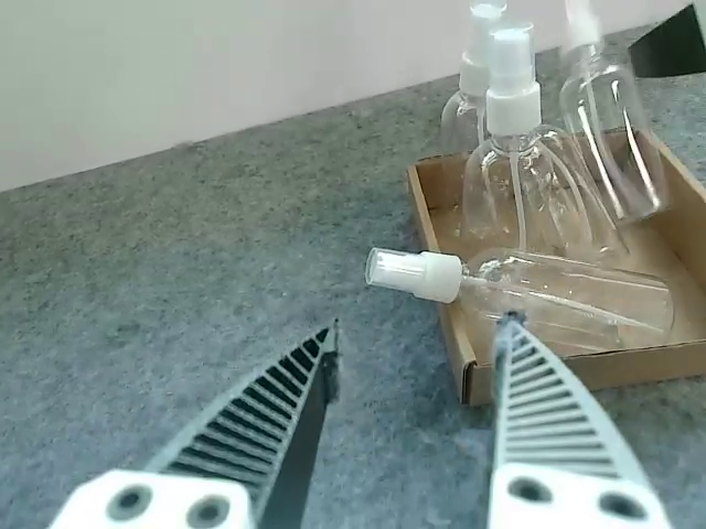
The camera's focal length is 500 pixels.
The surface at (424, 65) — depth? 46.0cm
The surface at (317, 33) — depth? 41.8cm
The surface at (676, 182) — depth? 28.4cm
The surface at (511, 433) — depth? 8.9cm
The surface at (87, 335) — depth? 30.9cm
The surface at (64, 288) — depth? 33.9cm
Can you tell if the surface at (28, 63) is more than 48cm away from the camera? nope
